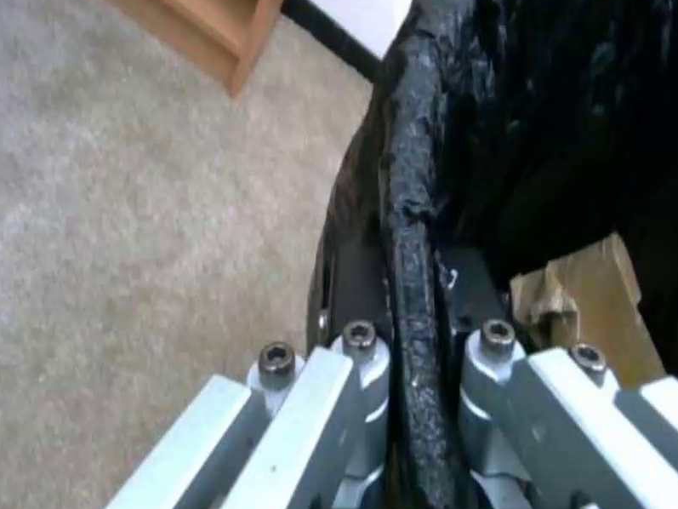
Which is nearer in depth, the trash bin at column 415, row 214 or the point at column 229, row 122?
=> trash bin at column 415, row 214
Which is nearer in depth, the point at column 487, row 445 or the point at column 235, row 105?
=> point at column 487, row 445
Which is nearer in depth, the point at column 332, row 149 or the point at column 243, row 397?
=> point at column 243, row 397
Please report the distance between the lens and the point at column 73, row 46. Answer in millimeters. Number only.
=> 555
What depth does the camera see the point at column 121, row 41 at in millimeters? Number only.
=> 606
